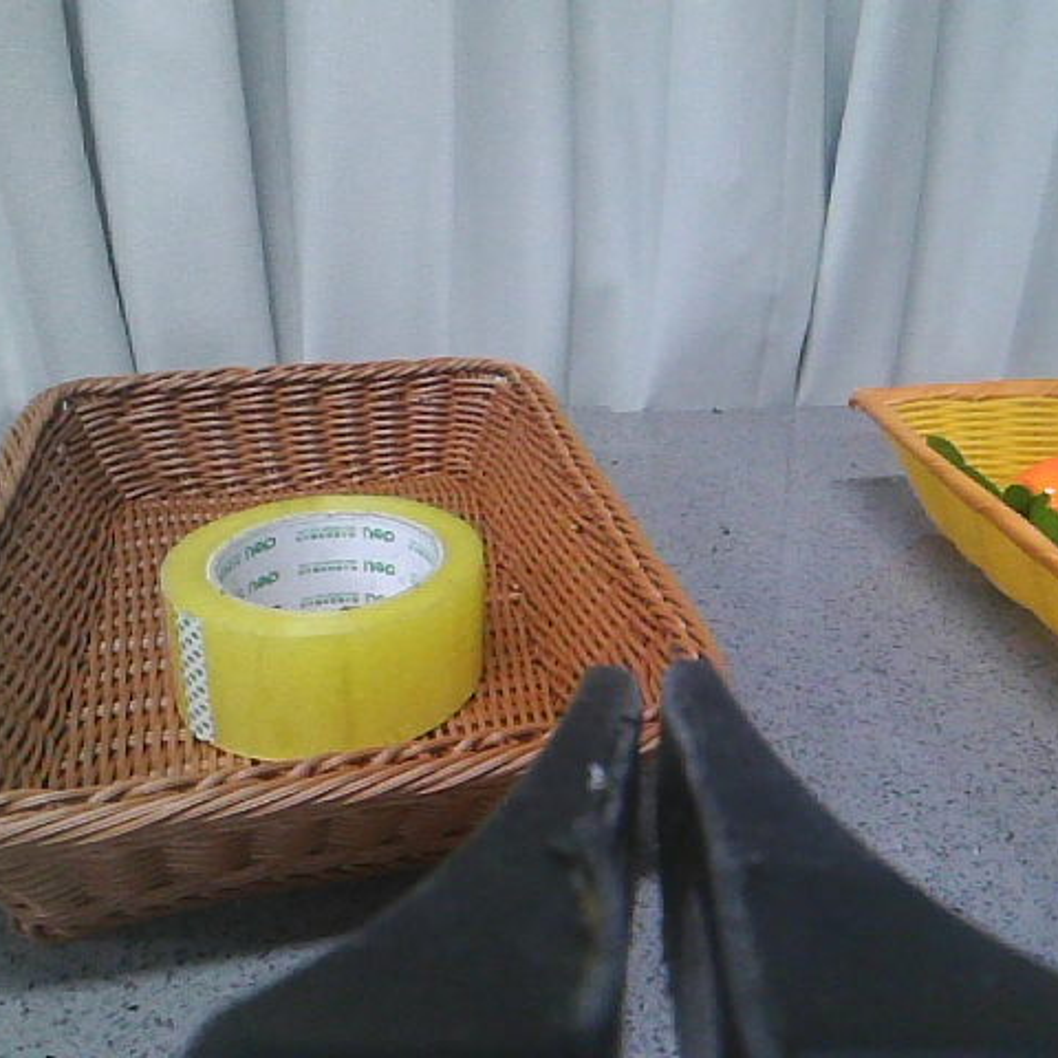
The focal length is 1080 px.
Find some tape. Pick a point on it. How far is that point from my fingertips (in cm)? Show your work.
Where the fingertips would meet: pixel (643, 793), depth ≈ 11.6 cm
Tape: pixel (325, 616), depth ≈ 35.1 cm
Forward = object depth - fingertip depth = 35.1 - 11.6 = 23.5 cm
Right of the fingertips ≈ -10.3 cm
Down from the fingertips ≈ 0.9 cm
Total distance = √(forward² + right² + down²) = √(23.5² + (-10.3)² + 0.9²) = 25.7 cm
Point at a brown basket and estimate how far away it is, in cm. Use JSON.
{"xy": [89, 816], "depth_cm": 26.3}
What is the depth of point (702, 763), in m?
0.087
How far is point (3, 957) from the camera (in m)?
0.304
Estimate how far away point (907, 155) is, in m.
0.709
